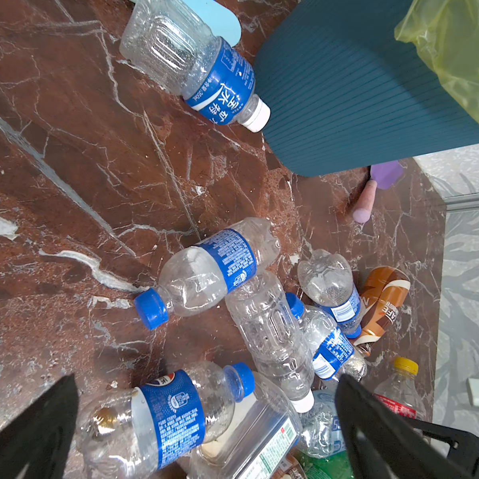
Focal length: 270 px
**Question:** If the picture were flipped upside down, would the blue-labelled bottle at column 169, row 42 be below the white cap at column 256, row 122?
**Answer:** yes

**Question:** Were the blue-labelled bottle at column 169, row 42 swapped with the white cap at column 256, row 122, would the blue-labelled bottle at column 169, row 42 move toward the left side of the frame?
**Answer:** no

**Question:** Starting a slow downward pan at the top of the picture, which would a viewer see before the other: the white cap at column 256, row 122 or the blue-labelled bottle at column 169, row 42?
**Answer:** the blue-labelled bottle

